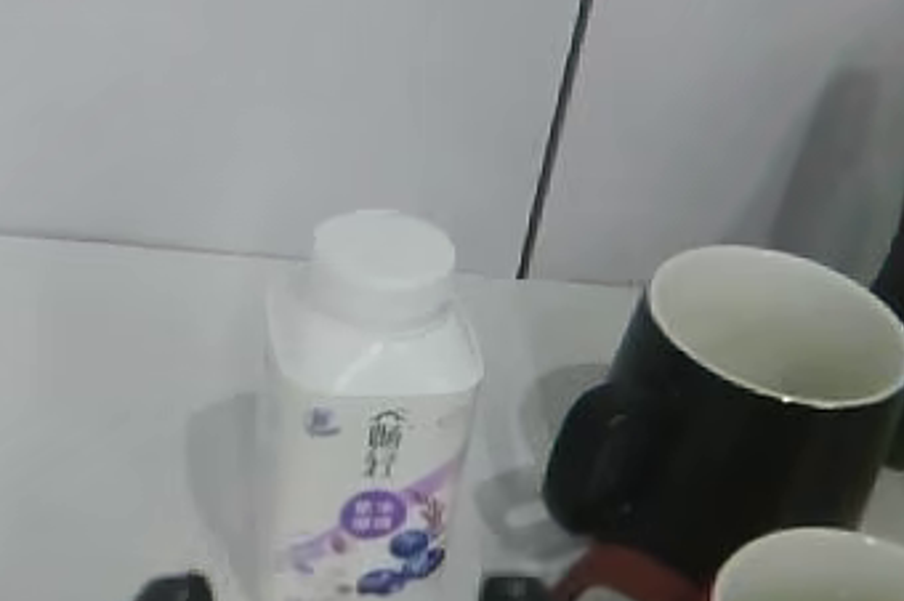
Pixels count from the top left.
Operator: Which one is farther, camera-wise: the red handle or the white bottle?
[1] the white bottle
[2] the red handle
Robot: 2
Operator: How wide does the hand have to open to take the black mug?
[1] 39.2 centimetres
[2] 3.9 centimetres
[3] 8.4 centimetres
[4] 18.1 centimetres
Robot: 3
